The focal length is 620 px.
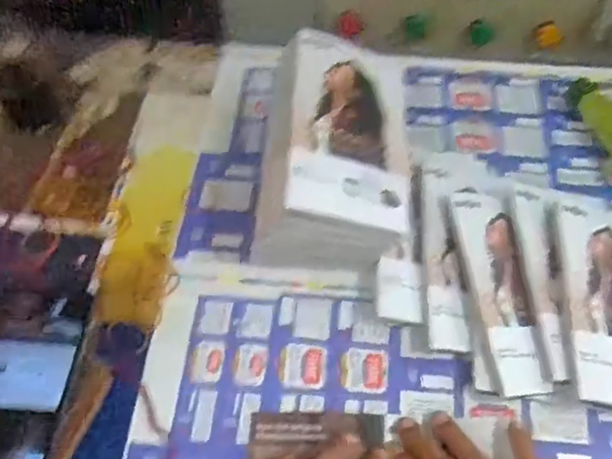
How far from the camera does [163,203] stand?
0.57 meters

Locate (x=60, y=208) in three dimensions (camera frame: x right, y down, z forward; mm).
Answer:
(-225, -20, 578)

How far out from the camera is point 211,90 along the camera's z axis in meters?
0.66

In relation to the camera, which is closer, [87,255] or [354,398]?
[354,398]

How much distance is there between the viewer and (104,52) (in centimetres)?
69.1

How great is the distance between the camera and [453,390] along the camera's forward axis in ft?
1.58

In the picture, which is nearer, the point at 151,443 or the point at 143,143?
the point at 151,443

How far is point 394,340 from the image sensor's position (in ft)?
1.64

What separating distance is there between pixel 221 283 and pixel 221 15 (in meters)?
0.36

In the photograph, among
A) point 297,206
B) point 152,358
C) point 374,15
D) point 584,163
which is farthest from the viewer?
point 374,15

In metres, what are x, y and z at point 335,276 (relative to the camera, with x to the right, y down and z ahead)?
(0.026, 0.040, 0.531)

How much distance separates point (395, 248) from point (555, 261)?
13.4cm

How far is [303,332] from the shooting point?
1.655 ft

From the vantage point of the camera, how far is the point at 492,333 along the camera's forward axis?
475mm

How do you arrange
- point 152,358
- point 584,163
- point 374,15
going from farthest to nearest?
point 374,15
point 584,163
point 152,358

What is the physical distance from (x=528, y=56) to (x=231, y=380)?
490 mm

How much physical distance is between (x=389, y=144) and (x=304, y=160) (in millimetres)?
86

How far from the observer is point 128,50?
70.2 centimetres

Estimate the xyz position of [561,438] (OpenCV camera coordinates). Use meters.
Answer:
(0.195, 0.159, 0.463)

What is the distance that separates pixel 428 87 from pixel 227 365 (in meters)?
0.37

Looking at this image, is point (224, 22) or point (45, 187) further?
point (224, 22)

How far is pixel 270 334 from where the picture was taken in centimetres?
50.6

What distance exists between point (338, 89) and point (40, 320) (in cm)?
29.1
